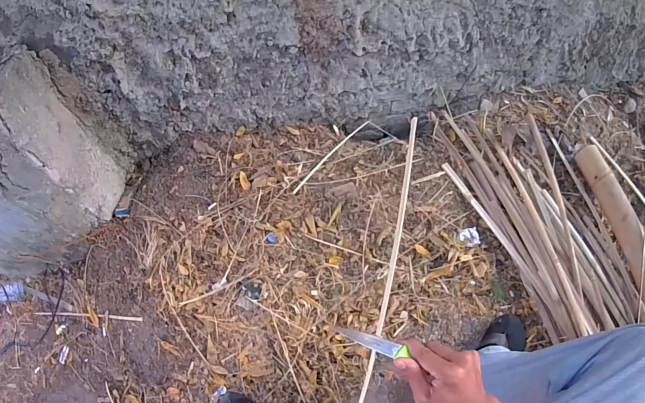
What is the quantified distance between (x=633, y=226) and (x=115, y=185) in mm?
1428

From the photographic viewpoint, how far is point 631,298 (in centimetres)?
67.0

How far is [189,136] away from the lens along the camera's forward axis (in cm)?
99.8

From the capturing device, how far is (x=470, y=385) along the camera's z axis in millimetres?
365

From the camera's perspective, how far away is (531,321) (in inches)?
29.06

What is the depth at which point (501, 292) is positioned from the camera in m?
0.79

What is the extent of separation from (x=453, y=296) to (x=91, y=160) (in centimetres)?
101.0

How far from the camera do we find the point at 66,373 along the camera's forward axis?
0.82 meters

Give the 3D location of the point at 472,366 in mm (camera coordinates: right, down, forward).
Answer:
(173, 188, 372)

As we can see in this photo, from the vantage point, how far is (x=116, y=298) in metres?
0.88

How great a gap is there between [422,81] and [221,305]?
79.6 cm

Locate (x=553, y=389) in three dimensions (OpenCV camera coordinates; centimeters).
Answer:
(35.8, 28.5, 43.6)

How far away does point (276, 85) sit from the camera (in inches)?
36.37

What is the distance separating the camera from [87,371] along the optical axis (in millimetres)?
786

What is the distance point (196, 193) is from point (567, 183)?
102.7cm

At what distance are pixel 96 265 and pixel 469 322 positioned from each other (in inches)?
40.04

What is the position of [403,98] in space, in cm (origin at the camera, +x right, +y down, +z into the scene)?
(22.9, -30.0, 102.7)

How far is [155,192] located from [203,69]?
358 mm
